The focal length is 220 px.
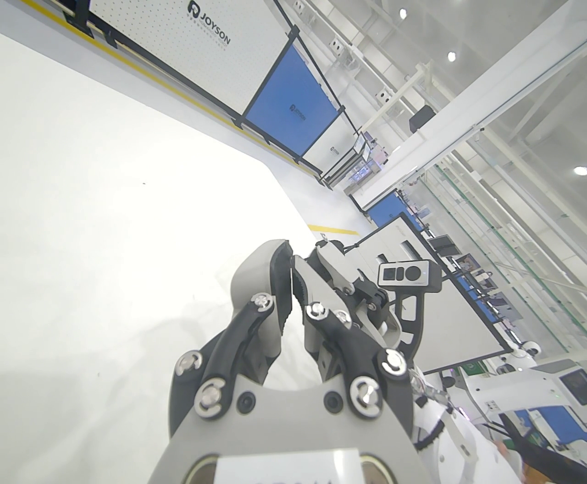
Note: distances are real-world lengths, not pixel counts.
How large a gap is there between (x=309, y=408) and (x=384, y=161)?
4.362 m

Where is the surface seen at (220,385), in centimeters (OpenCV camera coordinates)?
(-2.2, 4.1, 6.4)

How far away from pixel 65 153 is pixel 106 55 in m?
1.895

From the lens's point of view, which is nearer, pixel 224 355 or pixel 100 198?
pixel 224 355

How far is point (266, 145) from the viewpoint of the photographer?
266.2 centimetres

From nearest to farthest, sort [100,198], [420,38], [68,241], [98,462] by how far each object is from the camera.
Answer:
[98,462] → [68,241] → [100,198] → [420,38]

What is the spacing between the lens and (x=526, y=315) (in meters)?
3.809

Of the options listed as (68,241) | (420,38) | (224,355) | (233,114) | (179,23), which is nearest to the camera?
(224,355)

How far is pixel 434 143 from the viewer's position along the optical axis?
3.180 meters

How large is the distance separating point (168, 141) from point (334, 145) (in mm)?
3446

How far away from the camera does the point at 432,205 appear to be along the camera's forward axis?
4560mm

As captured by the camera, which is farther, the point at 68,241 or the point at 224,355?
the point at 68,241

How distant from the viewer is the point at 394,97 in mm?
3990

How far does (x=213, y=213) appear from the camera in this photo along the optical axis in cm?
34.5

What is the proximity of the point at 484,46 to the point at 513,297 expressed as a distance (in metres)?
4.373

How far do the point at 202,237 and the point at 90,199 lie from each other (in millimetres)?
123

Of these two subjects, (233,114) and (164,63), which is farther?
(233,114)

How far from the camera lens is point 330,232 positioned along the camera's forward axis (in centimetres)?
242.7

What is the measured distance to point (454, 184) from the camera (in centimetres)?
441.6

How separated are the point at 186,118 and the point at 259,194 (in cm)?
162.3

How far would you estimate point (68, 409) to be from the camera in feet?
0.431

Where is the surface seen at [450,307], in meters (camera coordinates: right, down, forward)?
(0.654, 0.210, 0.841)

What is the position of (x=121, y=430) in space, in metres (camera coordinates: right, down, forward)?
(-0.120, 0.124, 0.143)
